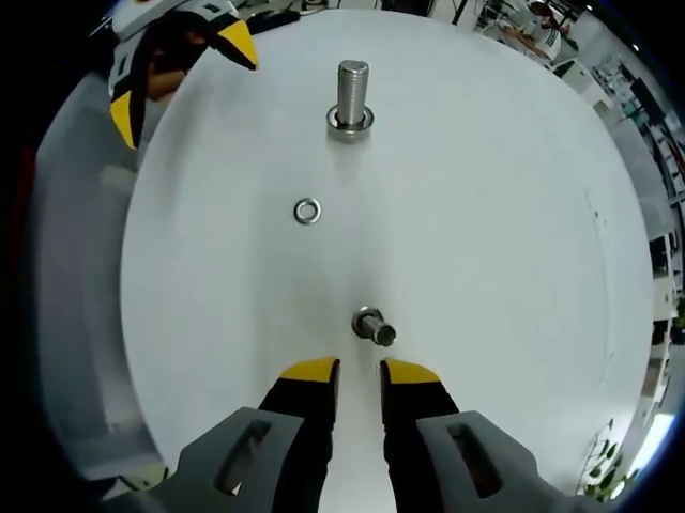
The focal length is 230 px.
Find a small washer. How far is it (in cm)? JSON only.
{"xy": [305, 219], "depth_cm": 15.1}
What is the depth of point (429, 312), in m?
0.143
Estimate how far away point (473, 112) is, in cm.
18.0
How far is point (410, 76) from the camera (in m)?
0.186
